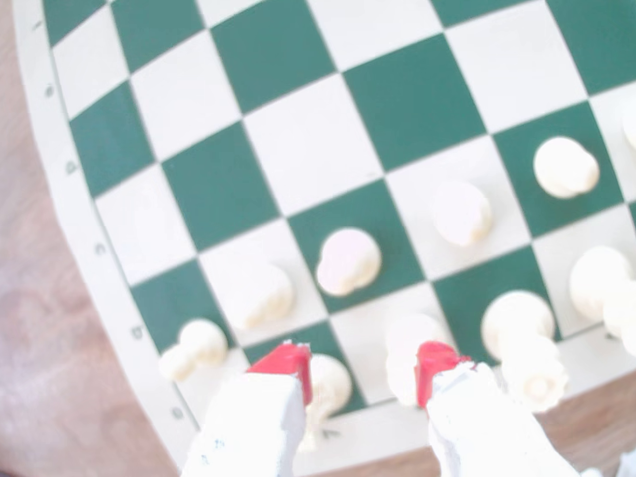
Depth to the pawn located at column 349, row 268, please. 167 mm
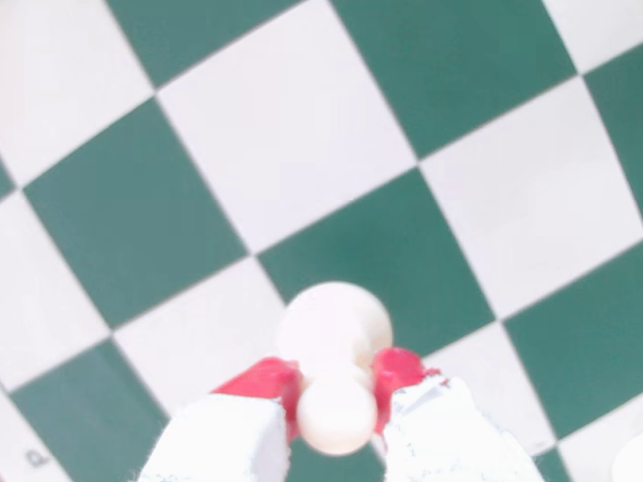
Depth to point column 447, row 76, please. 129 mm
